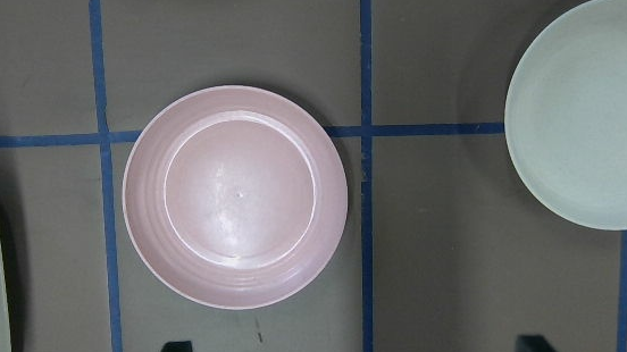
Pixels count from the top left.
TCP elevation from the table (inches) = 13.1
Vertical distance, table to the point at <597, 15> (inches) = 0.8
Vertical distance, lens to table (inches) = 19.1
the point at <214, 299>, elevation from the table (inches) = 0.7
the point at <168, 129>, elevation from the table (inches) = 0.7
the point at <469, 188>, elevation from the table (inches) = 0.0
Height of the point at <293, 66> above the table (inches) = 0.0
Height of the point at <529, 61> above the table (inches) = 1.0
